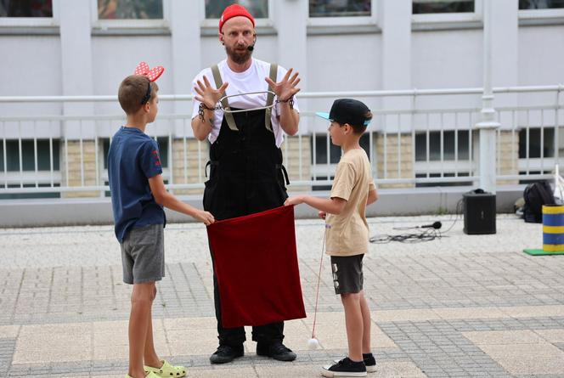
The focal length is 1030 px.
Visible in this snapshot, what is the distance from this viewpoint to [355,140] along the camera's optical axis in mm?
5656

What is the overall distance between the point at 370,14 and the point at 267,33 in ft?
5.14

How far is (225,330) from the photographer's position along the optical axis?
6047 mm

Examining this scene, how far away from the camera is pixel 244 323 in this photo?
5758mm

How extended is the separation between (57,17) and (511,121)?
6.41m

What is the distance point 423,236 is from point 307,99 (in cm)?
369

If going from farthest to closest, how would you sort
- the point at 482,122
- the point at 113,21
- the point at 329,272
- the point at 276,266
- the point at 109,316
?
the point at 113,21
the point at 482,122
the point at 329,272
the point at 109,316
the point at 276,266

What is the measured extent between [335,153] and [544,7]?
441cm

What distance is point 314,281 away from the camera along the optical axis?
28.2 feet

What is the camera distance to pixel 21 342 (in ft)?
21.4

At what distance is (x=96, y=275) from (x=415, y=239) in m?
3.56

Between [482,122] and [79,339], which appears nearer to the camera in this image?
[79,339]

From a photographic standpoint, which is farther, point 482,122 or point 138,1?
point 138,1

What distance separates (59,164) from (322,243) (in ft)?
12.5

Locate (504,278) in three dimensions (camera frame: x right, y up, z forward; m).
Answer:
(1.87, -0.75, 8.60)

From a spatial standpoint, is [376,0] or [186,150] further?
[376,0]

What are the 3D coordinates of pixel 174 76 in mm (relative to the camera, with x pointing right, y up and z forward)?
(-1510, 1576, 14422)

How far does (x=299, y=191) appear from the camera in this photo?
13023 millimetres

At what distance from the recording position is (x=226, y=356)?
19.7 ft

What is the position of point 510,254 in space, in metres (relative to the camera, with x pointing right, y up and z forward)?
(2.18, -0.62, 9.80)

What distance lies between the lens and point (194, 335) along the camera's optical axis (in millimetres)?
6668

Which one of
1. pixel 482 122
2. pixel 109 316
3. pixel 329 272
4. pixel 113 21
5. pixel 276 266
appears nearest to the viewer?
pixel 276 266

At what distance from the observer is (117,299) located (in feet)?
26.0
